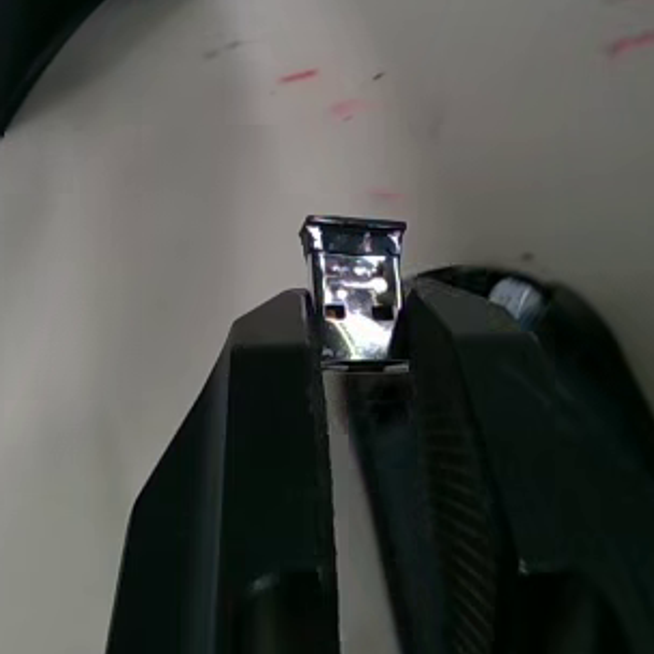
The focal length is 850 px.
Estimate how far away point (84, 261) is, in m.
0.233
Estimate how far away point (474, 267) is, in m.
0.208
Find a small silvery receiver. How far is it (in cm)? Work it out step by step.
Position in the image: (353, 289)
Edges: (346, 363), (354, 219)
Size in pixels = √((354 - 346)² + (363 - 219)²) = 144 px
True size ≈ 1.8 cm
Depth = focal length · true size / size in pixels = 850 · 1.8 / 144 = 10.6 cm
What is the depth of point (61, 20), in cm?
26.5
